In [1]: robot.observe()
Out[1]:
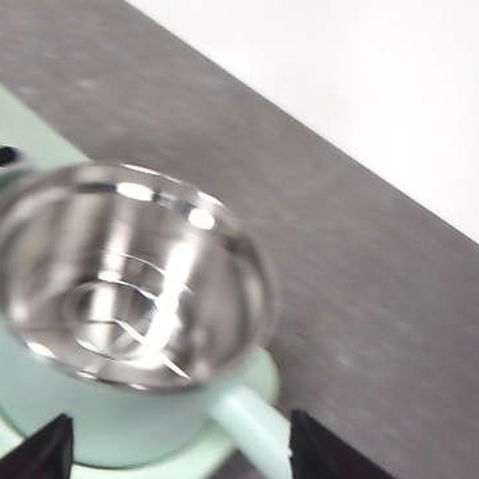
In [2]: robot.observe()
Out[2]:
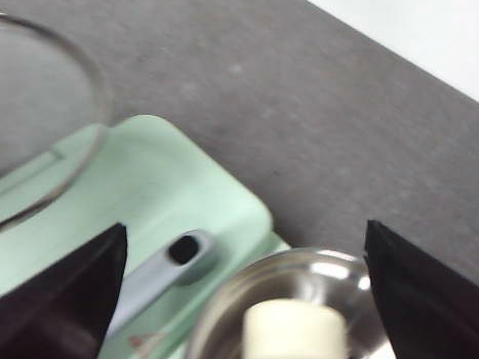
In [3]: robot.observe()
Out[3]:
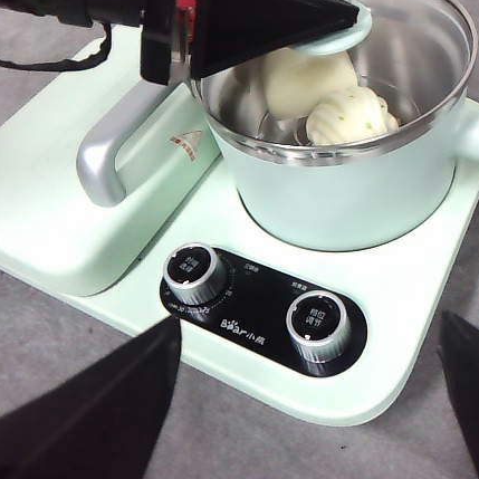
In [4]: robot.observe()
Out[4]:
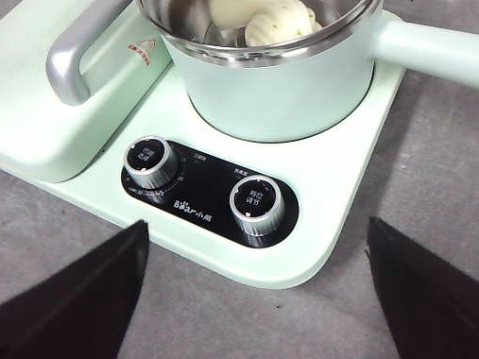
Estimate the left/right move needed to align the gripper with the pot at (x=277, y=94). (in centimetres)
1.3 cm to the right

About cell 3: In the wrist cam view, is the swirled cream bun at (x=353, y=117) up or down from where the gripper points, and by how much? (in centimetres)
1.6 cm up

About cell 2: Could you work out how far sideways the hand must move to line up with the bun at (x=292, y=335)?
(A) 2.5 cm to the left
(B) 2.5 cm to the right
B

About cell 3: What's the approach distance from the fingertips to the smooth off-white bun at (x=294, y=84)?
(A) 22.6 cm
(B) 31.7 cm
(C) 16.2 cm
A

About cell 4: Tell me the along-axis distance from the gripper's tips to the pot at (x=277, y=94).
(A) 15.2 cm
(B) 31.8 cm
A

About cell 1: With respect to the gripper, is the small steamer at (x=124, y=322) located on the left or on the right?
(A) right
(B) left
B

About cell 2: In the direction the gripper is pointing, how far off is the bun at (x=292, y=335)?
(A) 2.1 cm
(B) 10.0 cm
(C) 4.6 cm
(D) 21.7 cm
B

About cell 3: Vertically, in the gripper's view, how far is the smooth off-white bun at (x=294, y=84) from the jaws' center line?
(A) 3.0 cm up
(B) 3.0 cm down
A

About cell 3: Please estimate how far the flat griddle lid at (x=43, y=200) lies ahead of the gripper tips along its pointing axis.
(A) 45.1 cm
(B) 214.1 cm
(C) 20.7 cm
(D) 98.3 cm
C

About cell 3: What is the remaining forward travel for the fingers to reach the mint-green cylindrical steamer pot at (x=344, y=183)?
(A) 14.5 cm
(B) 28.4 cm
A

